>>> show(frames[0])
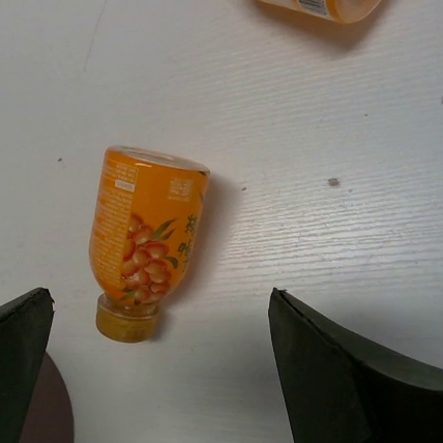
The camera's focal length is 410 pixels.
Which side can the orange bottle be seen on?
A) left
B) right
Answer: A)
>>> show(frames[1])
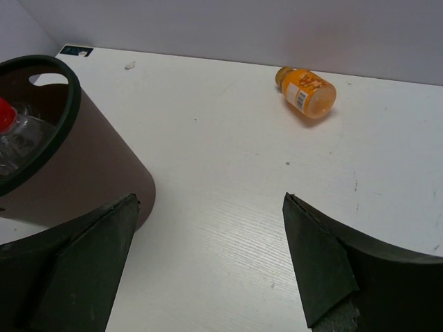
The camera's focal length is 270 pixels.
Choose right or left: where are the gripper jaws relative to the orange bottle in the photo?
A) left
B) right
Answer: A)
